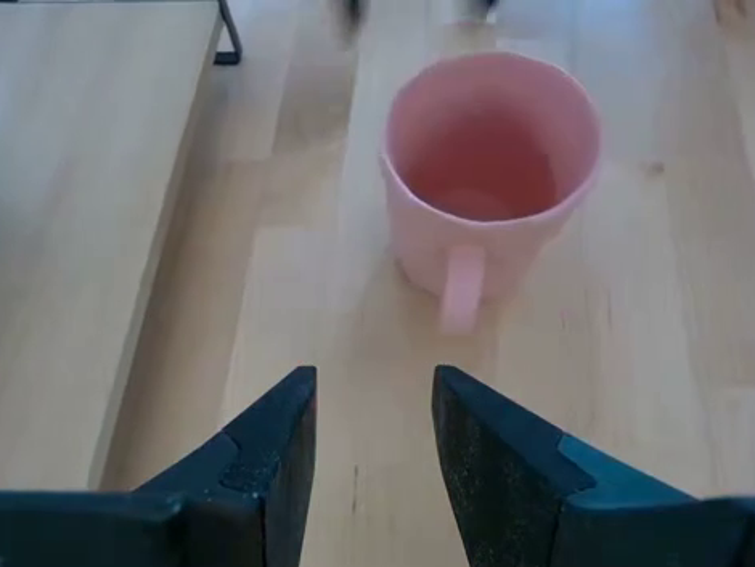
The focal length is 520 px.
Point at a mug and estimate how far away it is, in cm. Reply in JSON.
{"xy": [492, 138], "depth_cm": 26.0}
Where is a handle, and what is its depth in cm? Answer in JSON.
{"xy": [465, 280], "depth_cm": 21.7}
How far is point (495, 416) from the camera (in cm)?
8.1
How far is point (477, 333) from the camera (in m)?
0.27
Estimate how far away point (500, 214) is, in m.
0.29
